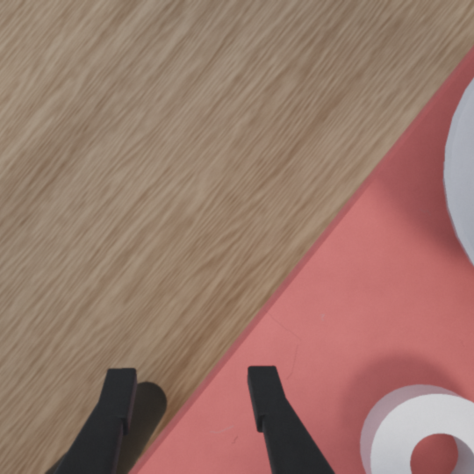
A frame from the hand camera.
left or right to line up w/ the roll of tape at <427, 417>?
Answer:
right
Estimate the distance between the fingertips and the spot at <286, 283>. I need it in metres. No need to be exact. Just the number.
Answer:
0.11
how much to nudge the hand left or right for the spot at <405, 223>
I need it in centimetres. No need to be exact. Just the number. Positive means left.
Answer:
-12
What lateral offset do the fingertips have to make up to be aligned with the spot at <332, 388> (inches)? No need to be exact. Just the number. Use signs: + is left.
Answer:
-3
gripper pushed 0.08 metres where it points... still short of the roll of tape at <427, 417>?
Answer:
No.
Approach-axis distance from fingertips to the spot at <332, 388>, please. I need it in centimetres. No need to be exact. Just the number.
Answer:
6
